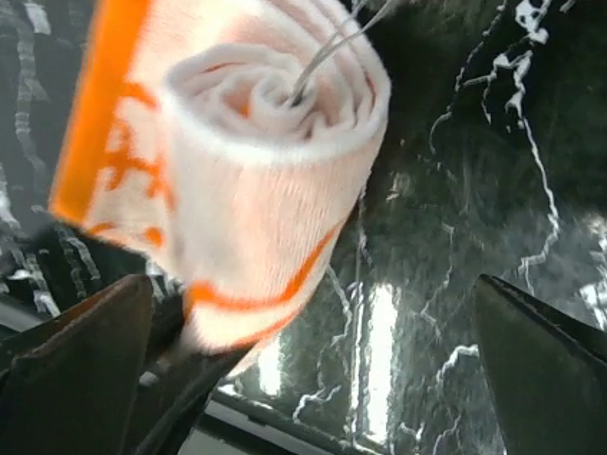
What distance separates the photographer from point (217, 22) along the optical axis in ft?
0.555

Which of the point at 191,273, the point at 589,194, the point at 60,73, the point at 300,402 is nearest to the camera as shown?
the point at 589,194

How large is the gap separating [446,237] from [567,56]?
66 millimetres

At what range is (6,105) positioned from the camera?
0.853 ft

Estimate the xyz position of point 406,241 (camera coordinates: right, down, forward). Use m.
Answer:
(0.035, 0.005, 0.189)

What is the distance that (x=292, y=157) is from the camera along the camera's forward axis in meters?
0.137

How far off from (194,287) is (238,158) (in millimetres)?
55

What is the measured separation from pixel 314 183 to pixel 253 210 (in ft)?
0.057

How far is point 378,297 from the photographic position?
0.683ft

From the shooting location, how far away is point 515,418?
0.386 feet

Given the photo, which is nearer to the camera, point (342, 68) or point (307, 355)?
point (342, 68)

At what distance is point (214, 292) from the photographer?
0.170 metres

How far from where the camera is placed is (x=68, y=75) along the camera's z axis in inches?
9.06

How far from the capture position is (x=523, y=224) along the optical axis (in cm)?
16.6

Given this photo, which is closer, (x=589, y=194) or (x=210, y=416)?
(x=589, y=194)

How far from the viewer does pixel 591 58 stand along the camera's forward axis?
0.135 m

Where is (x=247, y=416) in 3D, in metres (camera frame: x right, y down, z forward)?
(-0.030, 0.100, 0.300)

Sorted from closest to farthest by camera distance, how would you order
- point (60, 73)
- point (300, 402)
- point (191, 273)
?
point (191, 273)
point (60, 73)
point (300, 402)

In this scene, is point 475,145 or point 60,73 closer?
point 475,145

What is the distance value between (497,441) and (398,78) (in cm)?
14.5

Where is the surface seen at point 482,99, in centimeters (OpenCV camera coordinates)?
(5.0, -3.5, 15.3)

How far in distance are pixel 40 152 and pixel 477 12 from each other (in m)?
0.209

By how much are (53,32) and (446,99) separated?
15.9 centimetres
